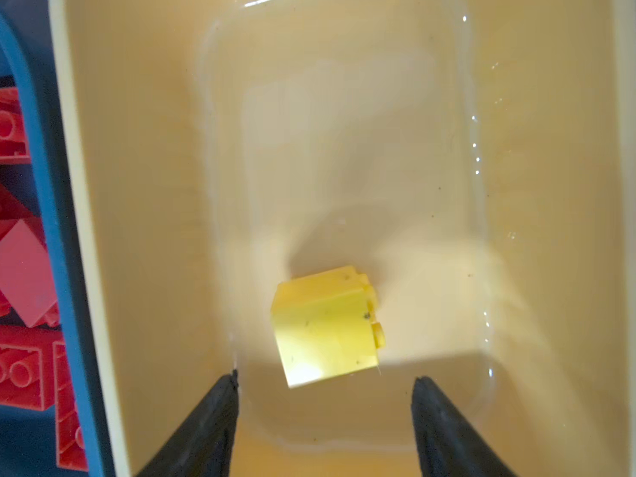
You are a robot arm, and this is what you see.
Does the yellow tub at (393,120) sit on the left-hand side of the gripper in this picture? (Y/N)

N

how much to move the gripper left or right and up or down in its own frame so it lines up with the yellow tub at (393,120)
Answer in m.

right by 0.033 meters; up by 0.067 meters

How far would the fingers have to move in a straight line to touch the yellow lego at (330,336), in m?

0.024 meters

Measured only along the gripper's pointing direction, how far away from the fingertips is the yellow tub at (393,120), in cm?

8.5 centimeters

